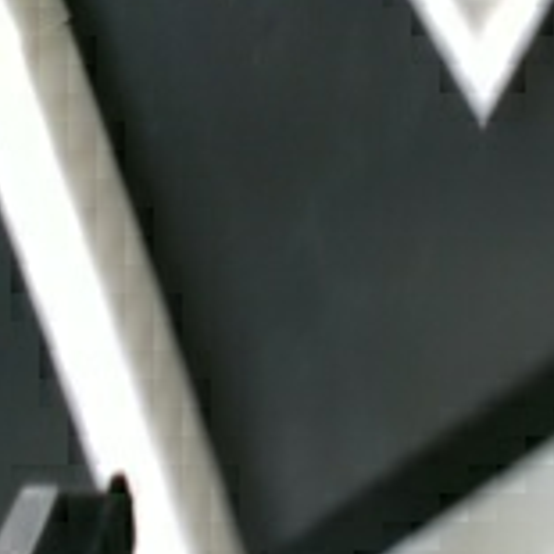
what's the gap in depth from pixel (30, 209) to pixel (205, 387)
Reply in plain English.
About 3.6 centimetres further away.
Depth reading at pixel (548, 437)? Reply in plain English.
About 20.2 centimetres.
Next, the distance between pixel (30, 209) and pixel (302, 502). Reply in plain English.
roughly 11.1 centimetres
Please tell me the depth of pixel (366, 180) as seen from the camera. Reply in plain English.
The depth is 19.2 centimetres.
